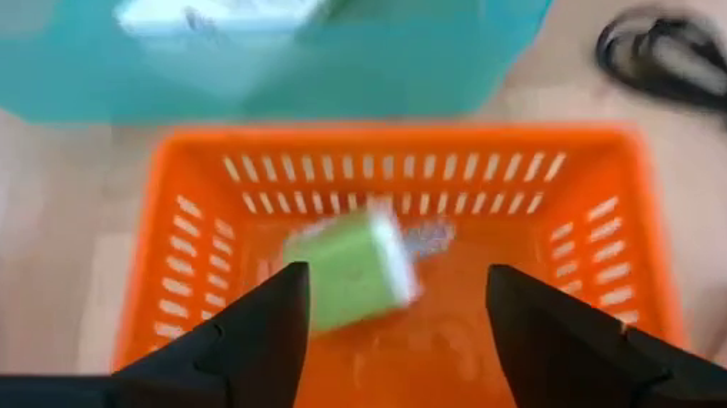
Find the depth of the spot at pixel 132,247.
The spot at pixel 132,247 sits about 0.195 m away.
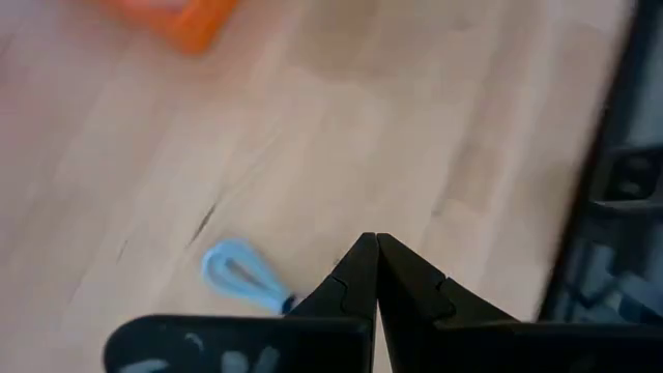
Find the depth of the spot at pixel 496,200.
The spot at pixel 496,200 sits about 0.239 m away.
